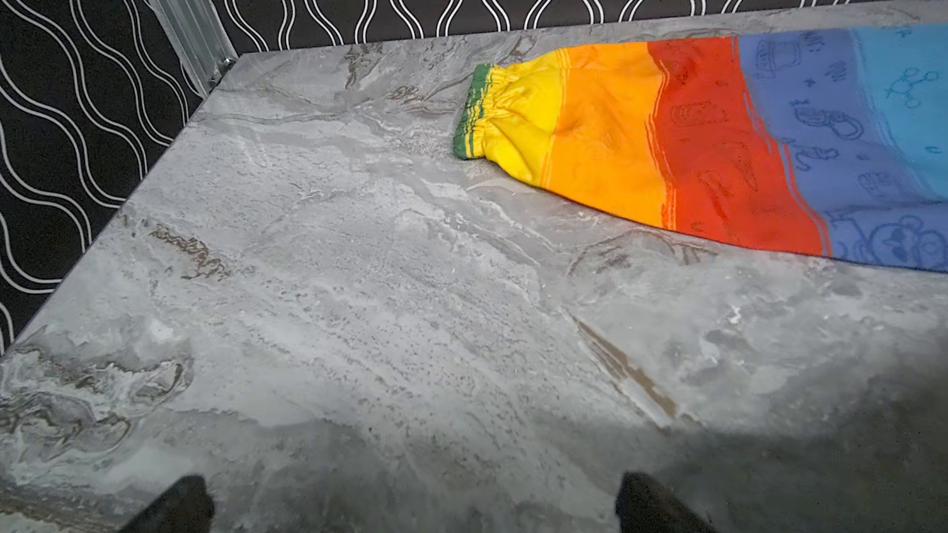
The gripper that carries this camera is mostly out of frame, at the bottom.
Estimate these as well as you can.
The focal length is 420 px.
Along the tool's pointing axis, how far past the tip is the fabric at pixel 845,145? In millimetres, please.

approximately 148 mm

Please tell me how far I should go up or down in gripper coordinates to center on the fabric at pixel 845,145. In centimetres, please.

up 4.4 cm

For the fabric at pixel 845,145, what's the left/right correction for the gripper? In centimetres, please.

right 21.7 cm

